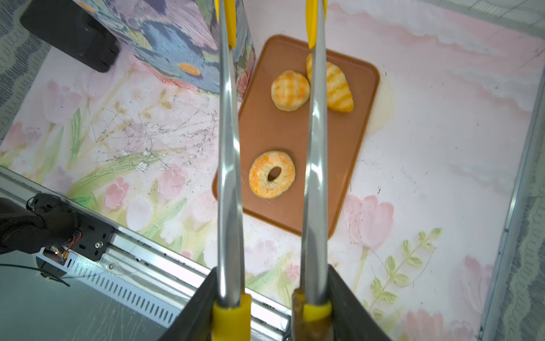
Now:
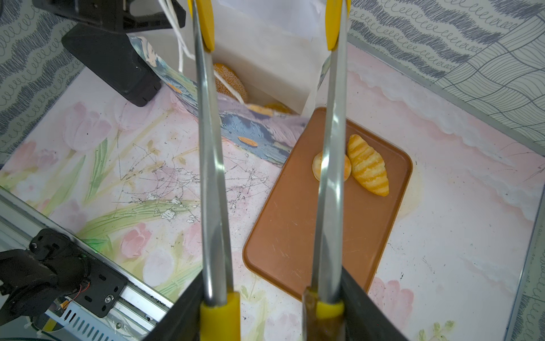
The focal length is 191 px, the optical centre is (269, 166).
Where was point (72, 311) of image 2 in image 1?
[72, 260]
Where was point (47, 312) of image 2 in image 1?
[50, 261]
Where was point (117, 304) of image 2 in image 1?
[108, 250]
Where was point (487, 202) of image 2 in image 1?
[472, 100]
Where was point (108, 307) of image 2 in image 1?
[100, 251]
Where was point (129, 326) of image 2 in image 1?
[120, 266]
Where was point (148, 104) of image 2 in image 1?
[110, 69]
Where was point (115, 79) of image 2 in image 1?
[70, 45]
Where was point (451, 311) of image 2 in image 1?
[437, 219]
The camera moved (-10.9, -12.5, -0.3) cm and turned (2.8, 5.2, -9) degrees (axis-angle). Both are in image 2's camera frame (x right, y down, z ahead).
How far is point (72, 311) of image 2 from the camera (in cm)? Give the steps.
Match in image 1: (72, 260)
Lens distortion: small, but non-square pixels can throw off triangulation
Depth by eye: about 36.0 cm
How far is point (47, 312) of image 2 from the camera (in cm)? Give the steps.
Match in image 1: (50, 261)
Lens distortion: small, but non-square pixels can throw off triangulation
Depth by eye: about 34.7 cm
